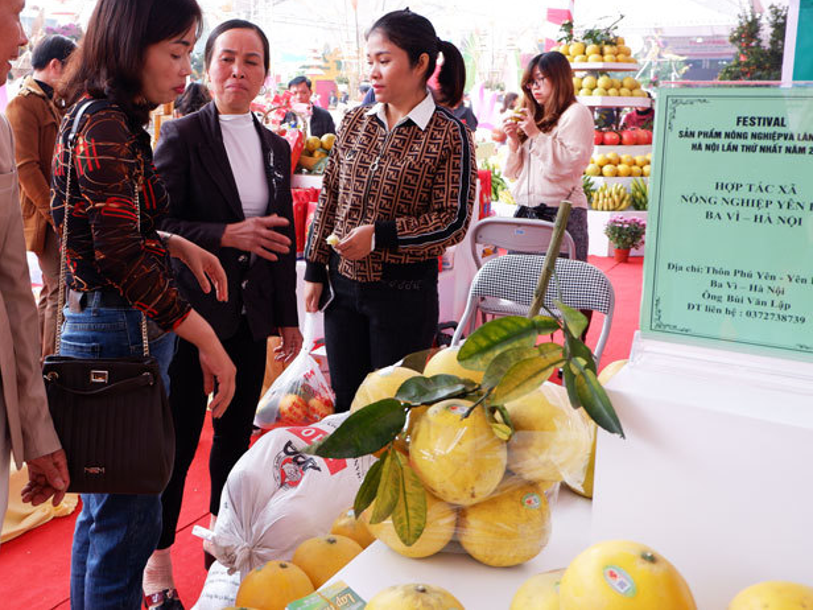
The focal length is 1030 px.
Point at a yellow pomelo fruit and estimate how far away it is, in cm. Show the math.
Location: (623, 580)
Edges: (562, 577), (688, 585)
Span in the image = sqrt((688 - 562)^2 + (585 - 577)^2) = 126 px
True span: about 12.5 cm
Distance from the camera = focal length * true span / span in the image = 1030 * 12.5 / 126 = 102.2 cm
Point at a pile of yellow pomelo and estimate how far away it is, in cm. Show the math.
Location: (483, 468)
Edges: (351, 409), (581, 483)
Span in the image = sqrt((581 - 351)^2 + (483 - 409)^2) = 242 px
True span: about 28.6 cm
Distance from the camera = focal length * true span / span in the image = 1030 * 28.6 / 242 = 121.7 cm
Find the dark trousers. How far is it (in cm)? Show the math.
Location: (223, 428)
Edges: (165, 547), (242, 320)
Span in the image = sqrt((242 - 165)^2 + (547 - 320)^2) = 240 px
True span: about 64.3 cm
Distance from the camera = focal length * true span / span in the image = 1030 * 64.3 / 240 = 276.0 cm
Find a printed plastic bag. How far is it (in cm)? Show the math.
Location: (281, 497)
Edges: (217, 557), (349, 413)
Span in the image = sqrt((349 - 217)^2 + (557 - 413)^2) = 195 px
True span: about 35.2 cm
Distance from the camera = focal length * true span / span in the image = 1030 * 35.2 / 195 = 185.9 cm
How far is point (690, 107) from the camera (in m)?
1.114
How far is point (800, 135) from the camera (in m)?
1.062
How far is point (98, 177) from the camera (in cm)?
184.3
